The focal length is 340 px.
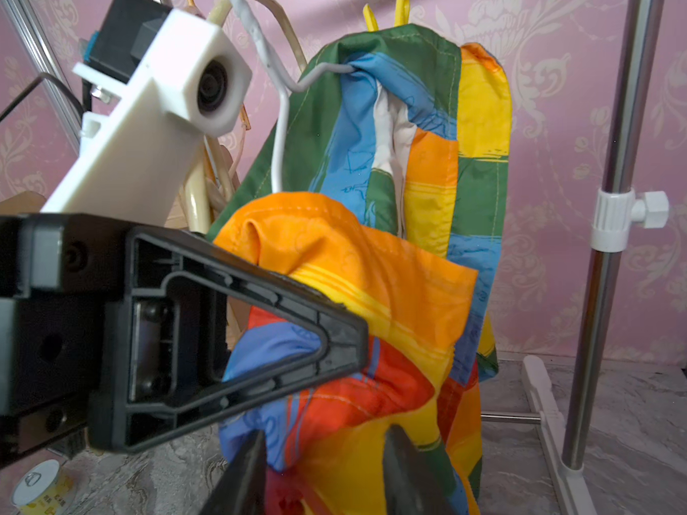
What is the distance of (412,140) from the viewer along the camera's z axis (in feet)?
0.672

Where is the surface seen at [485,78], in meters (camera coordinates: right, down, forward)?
(0.094, -0.111, 0.231)

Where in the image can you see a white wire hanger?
(280, 106)

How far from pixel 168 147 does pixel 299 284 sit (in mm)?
74

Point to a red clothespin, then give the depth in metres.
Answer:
(298, 512), 0.097 metres

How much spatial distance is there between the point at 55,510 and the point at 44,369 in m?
0.759

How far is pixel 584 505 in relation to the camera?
17.52 inches

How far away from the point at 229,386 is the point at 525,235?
61.0 centimetres

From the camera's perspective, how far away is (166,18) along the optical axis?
0.368 ft

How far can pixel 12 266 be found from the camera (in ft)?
0.267

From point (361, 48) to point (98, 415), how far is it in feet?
0.631

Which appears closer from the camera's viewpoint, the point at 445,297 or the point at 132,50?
the point at 132,50

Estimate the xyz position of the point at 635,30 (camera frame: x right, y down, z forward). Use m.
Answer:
(0.206, -0.150, 0.253)

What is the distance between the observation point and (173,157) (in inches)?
5.26

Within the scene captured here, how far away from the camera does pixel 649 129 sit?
48.6 centimetres

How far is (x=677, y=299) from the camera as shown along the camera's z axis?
0.590 metres

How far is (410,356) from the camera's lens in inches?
5.30

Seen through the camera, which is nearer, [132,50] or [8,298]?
[8,298]

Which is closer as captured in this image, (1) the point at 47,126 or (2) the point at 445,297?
(2) the point at 445,297
